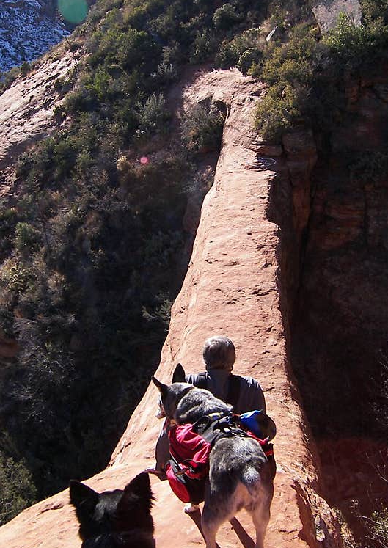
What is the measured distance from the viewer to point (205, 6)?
19.0 m

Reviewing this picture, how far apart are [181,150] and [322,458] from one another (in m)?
8.79

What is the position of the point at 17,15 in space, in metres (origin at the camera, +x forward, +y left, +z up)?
(77.74, 24.20, 35.58)

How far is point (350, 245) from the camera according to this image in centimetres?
1244

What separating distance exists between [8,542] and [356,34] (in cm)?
1249

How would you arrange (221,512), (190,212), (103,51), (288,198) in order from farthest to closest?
(103,51) → (190,212) → (288,198) → (221,512)

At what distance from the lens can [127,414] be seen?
12.6 metres

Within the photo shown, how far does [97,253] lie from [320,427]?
7.46 meters

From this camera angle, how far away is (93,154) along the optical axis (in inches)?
673

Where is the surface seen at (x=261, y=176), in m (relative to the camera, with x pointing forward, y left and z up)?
(11.26, -1.38, 1.98)

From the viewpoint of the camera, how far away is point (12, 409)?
1407 centimetres

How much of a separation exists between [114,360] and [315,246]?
5.59 m

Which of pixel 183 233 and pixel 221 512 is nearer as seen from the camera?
pixel 221 512

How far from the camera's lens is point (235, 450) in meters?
3.28

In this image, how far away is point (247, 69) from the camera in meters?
15.2

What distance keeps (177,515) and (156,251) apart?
1010 cm

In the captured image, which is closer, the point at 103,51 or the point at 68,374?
the point at 68,374

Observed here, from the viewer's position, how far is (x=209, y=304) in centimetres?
785

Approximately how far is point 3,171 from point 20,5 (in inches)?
2798

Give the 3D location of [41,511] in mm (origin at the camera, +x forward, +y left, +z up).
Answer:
(5954, 1671, -2607)

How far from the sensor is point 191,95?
52.6 ft

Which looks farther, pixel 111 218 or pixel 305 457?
pixel 111 218

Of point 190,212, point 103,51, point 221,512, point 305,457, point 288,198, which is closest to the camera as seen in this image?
point 221,512
